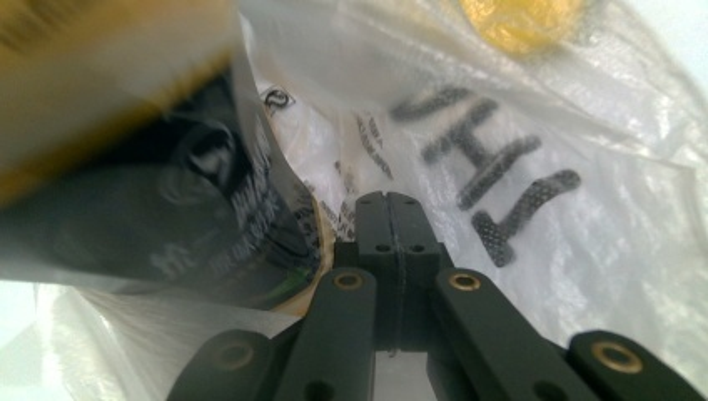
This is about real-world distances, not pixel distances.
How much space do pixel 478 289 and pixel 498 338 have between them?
0.013 meters

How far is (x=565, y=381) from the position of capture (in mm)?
49

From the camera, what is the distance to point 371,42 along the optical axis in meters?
0.201

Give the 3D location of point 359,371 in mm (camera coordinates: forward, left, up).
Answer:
(52, -1, -24)

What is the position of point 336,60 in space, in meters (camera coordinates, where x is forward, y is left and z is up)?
(0.200, 0.009, 0.077)

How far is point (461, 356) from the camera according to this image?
0.197 ft

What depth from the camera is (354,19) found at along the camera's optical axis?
0.202 meters

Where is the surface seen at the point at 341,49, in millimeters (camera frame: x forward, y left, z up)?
(201, 7, 84)

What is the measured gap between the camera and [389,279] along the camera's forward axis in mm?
81

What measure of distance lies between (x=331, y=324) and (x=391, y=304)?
2.4 cm

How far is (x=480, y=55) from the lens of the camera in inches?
7.79

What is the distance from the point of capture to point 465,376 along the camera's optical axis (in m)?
0.062

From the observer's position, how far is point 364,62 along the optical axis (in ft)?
0.652

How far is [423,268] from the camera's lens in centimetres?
8.0

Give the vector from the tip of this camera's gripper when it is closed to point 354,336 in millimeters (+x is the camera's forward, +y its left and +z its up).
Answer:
(-54, 9, -15)

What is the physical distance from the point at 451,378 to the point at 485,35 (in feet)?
0.633

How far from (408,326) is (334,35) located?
0.172 metres

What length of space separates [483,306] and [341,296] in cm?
2.6

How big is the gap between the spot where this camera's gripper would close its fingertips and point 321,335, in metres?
0.058
